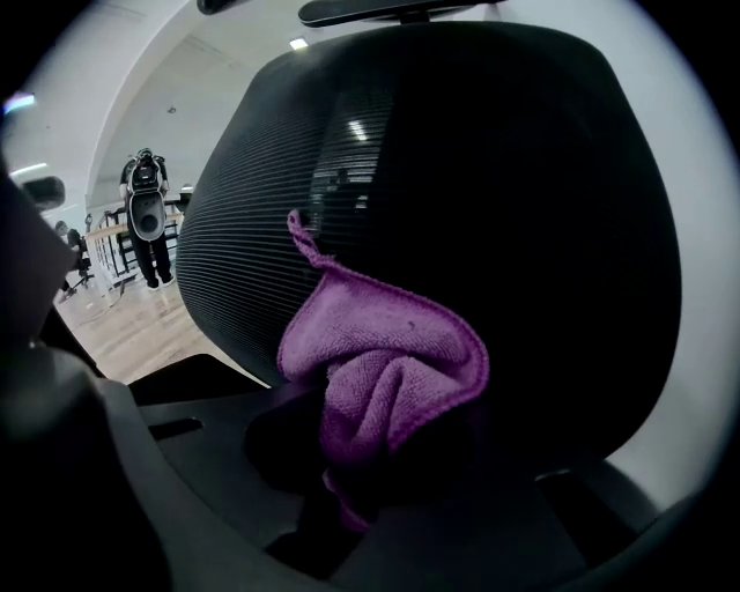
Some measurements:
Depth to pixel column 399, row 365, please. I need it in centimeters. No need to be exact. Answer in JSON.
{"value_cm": 8}
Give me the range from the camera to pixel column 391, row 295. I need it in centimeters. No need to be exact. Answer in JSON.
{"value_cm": 10}
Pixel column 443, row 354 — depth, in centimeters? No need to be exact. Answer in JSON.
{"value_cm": 8}
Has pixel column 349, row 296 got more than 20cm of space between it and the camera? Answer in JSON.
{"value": false}
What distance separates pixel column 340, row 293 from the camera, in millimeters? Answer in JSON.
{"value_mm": 101}
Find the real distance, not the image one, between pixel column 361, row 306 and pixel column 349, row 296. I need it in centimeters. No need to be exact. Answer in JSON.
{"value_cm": 1}
